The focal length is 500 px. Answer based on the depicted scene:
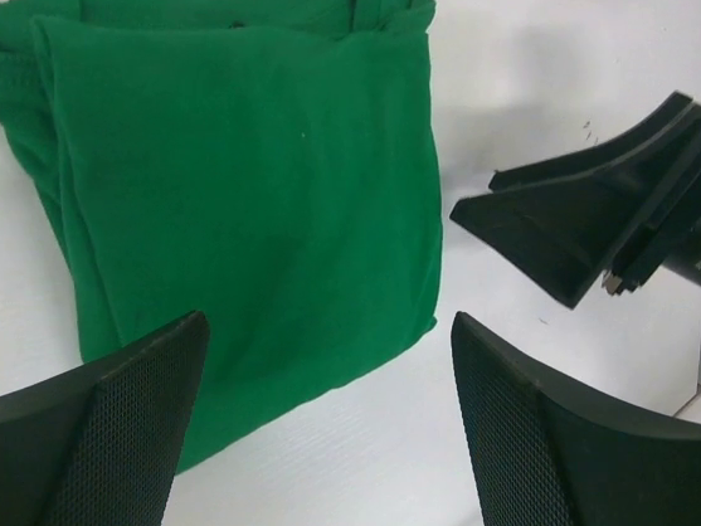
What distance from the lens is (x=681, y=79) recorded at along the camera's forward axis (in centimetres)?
53.4

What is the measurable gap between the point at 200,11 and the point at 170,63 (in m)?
0.051

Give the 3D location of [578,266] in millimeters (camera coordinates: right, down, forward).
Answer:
(112, 2, 243)

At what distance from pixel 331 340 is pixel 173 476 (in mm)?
158

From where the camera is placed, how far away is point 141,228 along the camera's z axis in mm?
205

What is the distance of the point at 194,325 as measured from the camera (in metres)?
0.138

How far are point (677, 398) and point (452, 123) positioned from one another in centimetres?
57.3

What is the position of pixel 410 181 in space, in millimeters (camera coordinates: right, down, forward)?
(35, -47, 287)

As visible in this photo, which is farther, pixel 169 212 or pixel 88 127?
pixel 169 212

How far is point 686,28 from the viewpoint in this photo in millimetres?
522

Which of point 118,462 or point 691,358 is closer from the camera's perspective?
point 118,462

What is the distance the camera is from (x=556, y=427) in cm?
7.4

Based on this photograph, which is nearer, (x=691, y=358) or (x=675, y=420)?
(x=675, y=420)

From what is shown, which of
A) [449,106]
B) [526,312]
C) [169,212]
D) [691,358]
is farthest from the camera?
[691,358]

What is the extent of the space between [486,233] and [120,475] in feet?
0.708

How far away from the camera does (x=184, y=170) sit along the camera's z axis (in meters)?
0.209

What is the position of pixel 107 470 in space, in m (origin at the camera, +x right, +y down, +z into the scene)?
(-0.044, 0.038, 0.088)

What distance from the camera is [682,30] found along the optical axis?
519 mm

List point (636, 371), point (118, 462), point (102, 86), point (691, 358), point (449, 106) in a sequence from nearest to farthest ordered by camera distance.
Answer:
point (118, 462)
point (102, 86)
point (449, 106)
point (636, 371)
point (691, 358)

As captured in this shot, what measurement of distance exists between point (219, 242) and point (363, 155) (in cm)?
9.1

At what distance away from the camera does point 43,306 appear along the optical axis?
0.213 m

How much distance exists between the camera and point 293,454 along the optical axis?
304mm

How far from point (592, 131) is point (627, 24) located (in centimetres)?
10.8
